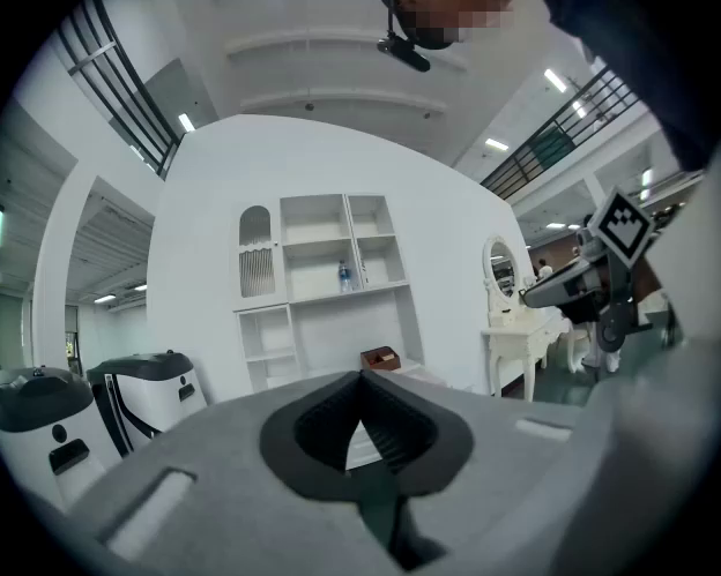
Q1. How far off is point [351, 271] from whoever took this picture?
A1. 105.4cm

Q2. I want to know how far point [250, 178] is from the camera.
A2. 117.4cm

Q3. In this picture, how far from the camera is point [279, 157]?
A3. 125.4cm

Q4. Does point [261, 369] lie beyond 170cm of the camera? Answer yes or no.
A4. no

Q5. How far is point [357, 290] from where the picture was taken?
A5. 94.2cm

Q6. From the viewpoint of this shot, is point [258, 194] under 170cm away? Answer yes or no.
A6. yes

